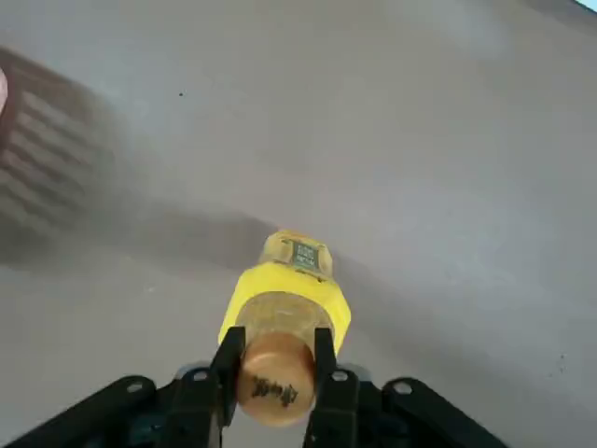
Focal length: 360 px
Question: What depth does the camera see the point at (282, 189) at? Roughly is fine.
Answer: About 42cm from the camera.

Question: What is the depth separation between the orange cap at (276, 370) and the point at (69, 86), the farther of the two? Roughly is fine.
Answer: The point at (69, 86) sits 26cm further back.

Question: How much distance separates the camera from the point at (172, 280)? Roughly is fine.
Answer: 42cm or so.

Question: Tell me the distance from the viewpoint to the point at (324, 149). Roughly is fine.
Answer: I'd say 42cm.

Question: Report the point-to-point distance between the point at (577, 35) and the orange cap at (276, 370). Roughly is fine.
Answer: 53cm or so.

